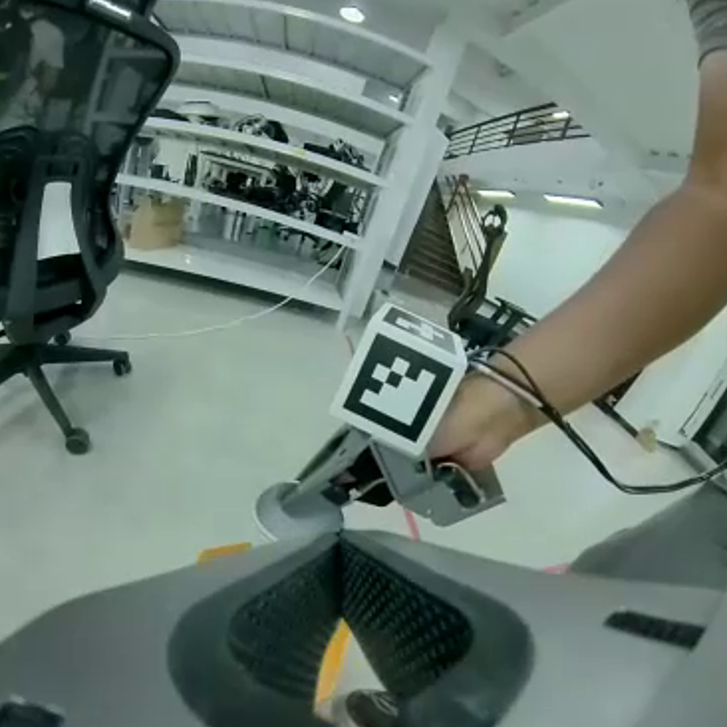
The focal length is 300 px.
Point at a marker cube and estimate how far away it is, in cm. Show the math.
Location: (404, 378)
Edge pixels: (351, 355), (448, 403)
Apparent span = sqrt((448 - 351)^2 + (403 - 355)^2) = 108 px
True span: about 7.0 cm
Depth = focal length * true span / apparent span = 300 * 7.0 / 108 = 19.4 cm
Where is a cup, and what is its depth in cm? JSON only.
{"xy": [294, 509], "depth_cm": 24.5}
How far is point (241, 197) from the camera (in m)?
1.738
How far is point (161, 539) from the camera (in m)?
0.583
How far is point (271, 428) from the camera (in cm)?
104.3
